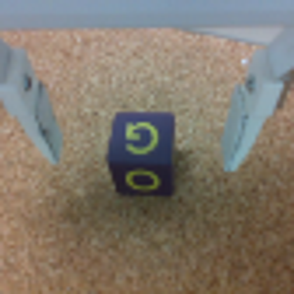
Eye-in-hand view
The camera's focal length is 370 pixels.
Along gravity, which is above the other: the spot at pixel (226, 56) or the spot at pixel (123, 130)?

the spot at pixel (123, 130)

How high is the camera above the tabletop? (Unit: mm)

191 mm

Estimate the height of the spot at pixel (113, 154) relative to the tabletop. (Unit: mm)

36 mm

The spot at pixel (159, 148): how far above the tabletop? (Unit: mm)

36 mm

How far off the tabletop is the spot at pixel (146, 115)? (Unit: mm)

36 mm

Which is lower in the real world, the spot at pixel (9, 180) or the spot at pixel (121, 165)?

the spot at pixel (9, 180)

